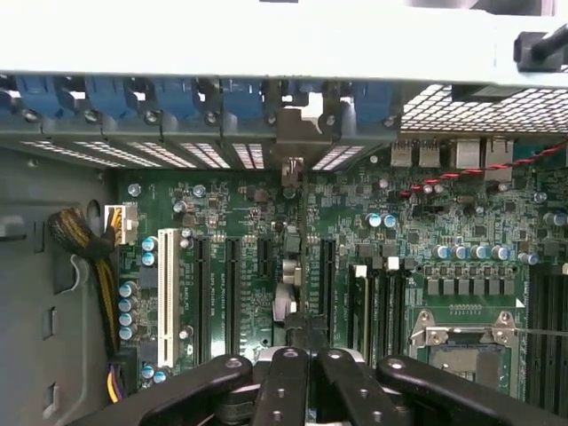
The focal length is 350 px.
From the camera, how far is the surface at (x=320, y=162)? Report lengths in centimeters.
18.6 cm.
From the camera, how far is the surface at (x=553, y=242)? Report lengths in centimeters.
23.5 cm.
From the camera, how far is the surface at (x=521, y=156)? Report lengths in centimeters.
22.6 cm.
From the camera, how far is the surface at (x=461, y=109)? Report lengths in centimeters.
15.4 cm.
